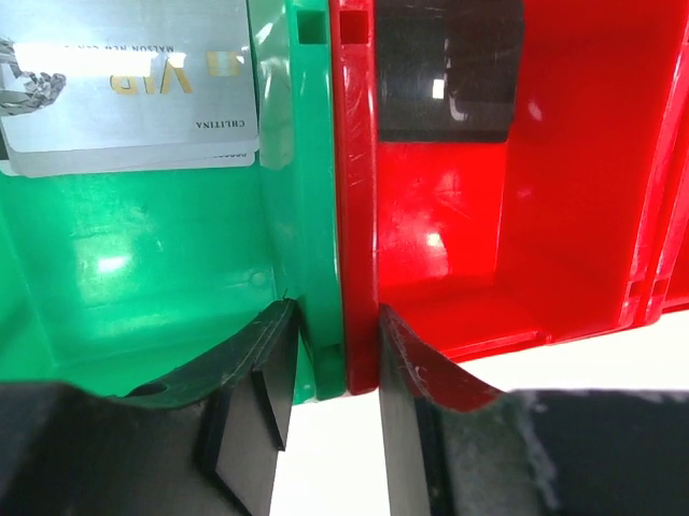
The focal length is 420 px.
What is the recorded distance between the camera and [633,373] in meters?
0.299

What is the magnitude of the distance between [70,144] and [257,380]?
12.2cm

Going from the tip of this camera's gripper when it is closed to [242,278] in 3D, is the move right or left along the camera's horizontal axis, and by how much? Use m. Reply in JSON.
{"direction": "left", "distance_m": 0.042}

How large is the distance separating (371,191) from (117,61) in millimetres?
104

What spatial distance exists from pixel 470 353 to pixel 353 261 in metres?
0.095

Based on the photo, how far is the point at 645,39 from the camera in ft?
0.444

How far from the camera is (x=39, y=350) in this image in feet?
0.559

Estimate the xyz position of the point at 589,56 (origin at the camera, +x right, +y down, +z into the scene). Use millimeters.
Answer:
(91, -77, 154)

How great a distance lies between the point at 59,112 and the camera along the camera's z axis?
146mm

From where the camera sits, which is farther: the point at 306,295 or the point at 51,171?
the point at 51,171

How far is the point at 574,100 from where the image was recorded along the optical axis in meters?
0.164

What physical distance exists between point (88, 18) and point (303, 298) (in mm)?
118

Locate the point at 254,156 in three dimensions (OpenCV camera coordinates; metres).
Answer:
(-0.037, -0.043, 0.169)

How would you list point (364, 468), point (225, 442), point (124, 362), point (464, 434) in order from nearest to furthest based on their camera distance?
point (464, 434) < point (225, 442) < point (124, 362) < point (364, 468)

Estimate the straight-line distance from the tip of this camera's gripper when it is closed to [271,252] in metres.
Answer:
0.051

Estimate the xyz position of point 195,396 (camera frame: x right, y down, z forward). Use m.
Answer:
(-0.024, 0.021, 0.066)

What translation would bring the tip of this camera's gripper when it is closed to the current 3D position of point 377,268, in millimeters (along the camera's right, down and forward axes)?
(14, -14, -26)

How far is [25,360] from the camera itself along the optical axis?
16.3 centimetres

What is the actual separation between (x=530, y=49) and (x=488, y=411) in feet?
0.611

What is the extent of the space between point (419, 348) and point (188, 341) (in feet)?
0.431

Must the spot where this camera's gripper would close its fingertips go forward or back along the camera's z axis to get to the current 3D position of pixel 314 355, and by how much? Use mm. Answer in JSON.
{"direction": "back", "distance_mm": 22}

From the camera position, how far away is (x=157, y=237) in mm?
173

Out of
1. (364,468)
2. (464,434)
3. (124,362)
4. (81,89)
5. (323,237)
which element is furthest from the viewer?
(364,468)

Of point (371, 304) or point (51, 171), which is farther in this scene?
point (51, 171)

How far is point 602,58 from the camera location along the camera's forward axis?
15.0 centimetres

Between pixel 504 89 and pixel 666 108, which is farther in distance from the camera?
pixel 504 89

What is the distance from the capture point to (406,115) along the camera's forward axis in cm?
17.5
